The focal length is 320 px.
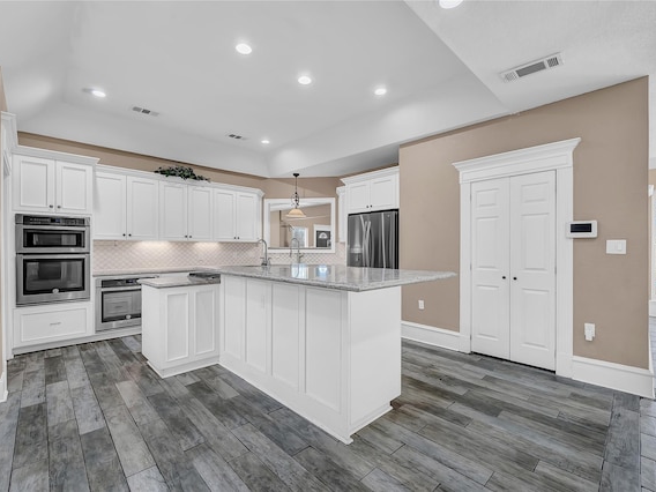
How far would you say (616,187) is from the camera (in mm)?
2882

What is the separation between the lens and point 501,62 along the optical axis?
2600 millimetres

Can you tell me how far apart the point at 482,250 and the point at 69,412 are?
13.6 feet

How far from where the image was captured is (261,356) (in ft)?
9.16

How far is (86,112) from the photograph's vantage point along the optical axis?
443cm

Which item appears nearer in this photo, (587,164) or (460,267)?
(587,164)

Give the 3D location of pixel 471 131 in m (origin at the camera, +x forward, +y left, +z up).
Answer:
(3.78, -1.70, 1.36)

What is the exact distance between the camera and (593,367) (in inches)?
117

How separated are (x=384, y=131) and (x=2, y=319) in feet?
15.0

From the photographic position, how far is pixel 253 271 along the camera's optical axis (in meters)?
2.94

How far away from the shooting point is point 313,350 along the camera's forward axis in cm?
232

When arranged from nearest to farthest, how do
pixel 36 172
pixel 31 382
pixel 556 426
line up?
pixel 556 426 < pixel 31 382 < pixel 36 172

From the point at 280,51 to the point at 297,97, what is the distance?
3.33ft

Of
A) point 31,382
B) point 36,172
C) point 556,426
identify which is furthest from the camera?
point 36,172

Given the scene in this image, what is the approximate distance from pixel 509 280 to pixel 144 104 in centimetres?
503

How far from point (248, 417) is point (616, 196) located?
11.9 feet

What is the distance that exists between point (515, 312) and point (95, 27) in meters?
4.85

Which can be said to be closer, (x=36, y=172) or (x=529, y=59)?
(x=529, y=59)

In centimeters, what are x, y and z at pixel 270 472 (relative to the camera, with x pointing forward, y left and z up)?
(176, 32, -126)

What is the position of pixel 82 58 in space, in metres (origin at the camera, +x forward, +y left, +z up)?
(3.18, 2.46, 1.88)

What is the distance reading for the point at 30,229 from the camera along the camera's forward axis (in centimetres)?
380

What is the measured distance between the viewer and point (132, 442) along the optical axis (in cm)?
203

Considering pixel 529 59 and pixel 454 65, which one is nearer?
pixel 529 59
